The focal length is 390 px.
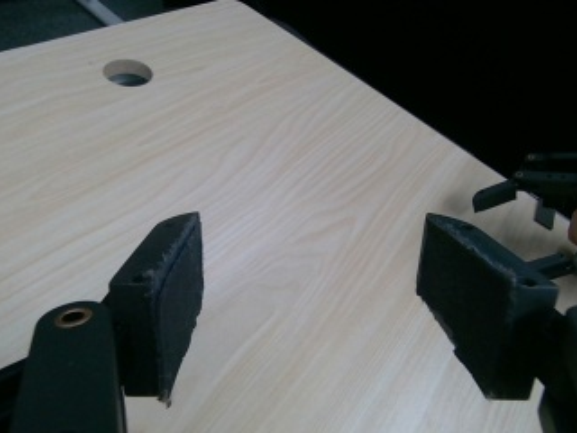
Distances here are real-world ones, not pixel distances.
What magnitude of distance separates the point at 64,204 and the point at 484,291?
0.303 m

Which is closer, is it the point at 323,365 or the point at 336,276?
the point at 323,365

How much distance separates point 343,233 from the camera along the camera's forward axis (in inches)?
13.97

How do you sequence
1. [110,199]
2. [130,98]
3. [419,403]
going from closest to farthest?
[419,403], [110,199], [130,98]

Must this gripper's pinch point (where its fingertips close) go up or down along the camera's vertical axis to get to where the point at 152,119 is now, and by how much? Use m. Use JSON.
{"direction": "up", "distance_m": 0.101}

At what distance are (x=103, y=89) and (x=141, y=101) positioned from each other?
39 mm

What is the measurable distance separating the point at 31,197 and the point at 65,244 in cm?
5.2

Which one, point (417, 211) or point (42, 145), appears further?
point (417, 211)

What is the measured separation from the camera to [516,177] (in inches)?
14.55

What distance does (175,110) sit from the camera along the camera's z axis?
0.393 meters

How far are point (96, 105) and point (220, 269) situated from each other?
0.687 ft

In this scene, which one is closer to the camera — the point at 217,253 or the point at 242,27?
the point at 217,253

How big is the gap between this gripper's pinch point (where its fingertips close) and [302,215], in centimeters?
24.1

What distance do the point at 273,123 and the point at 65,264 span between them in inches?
9.74

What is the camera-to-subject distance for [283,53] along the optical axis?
51.8 cm

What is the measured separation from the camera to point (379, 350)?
0.965ft

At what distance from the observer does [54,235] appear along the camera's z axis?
0.909 ft

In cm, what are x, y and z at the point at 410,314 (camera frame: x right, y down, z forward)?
(9.9, 8.0, 32.1)

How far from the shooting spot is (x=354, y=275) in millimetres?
330

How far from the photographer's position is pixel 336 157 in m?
0.417

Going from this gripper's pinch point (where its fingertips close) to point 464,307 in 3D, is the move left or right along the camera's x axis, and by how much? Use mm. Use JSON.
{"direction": "right", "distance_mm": 31}

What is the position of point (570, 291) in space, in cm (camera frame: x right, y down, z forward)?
(27.7, 7.3, 38.8)

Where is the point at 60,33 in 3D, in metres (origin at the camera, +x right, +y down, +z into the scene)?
(-0.885, -0.711, 1.485)

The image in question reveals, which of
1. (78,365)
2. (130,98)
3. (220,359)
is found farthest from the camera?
(130,98)

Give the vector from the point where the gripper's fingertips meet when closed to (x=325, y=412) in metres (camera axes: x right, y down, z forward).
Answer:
(0.018, 0.120, 0.142)

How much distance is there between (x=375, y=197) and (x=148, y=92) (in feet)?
0.840

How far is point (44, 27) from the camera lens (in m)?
1.479
